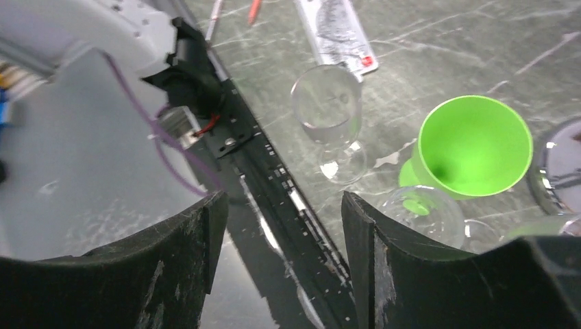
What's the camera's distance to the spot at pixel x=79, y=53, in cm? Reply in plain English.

I'd estimate 57.7 cm.

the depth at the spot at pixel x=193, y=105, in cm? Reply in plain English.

Maybe 41.5 cm.

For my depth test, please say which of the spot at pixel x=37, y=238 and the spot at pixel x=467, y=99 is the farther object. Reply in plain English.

The spot at pixel x=37, y=238, I'd say.

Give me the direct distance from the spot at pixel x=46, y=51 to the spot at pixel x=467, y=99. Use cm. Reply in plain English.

Best guess: 71.4 cm.

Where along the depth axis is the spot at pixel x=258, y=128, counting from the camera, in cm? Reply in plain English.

It's roughly 45.9 cm from the lens.

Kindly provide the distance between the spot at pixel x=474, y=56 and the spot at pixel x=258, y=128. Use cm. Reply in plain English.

Somewhere around 32.8 cm.

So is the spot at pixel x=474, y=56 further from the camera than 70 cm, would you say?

no

